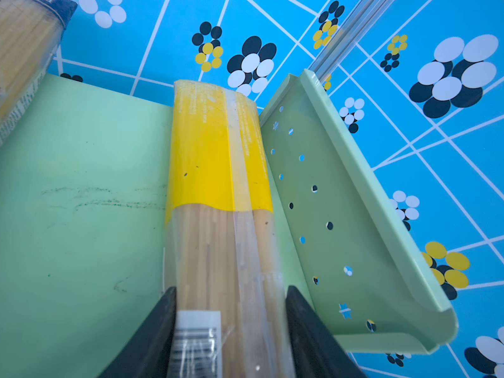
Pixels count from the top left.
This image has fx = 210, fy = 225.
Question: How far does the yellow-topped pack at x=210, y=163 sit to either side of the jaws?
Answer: left: 10 millimetres

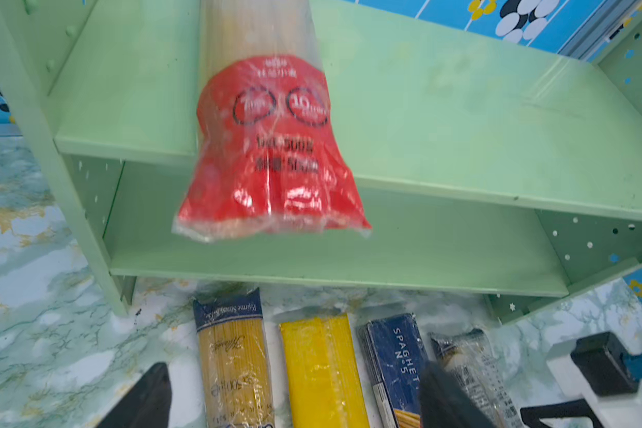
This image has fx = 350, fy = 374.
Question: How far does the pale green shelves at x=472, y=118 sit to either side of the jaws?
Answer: right: 143 millimetres

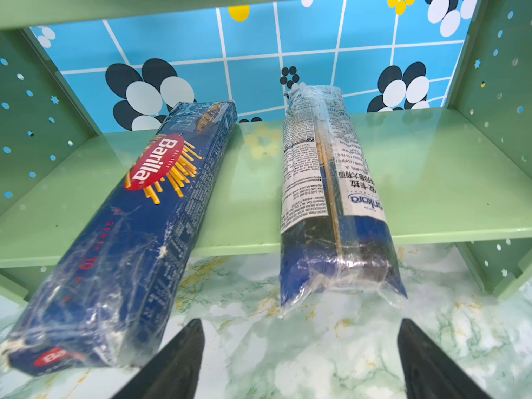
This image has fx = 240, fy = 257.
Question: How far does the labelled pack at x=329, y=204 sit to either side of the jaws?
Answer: right: 25 millimetres

